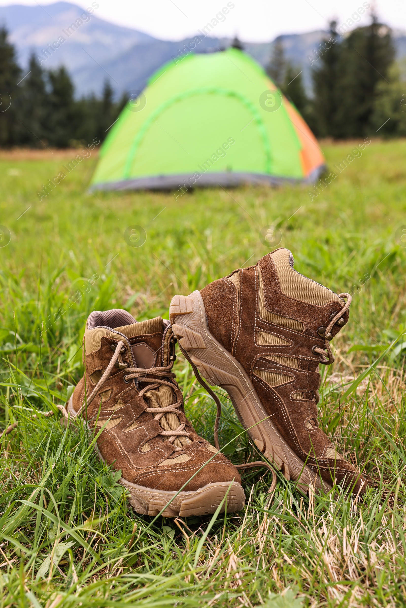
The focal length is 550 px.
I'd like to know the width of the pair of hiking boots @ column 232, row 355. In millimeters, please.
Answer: That'd be about 290 millimeters.
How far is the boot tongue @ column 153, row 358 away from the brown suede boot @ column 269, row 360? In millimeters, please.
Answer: approx 131 millimeters
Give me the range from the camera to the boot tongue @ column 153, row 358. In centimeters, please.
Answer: Its depth is about 60.8 centimeters.
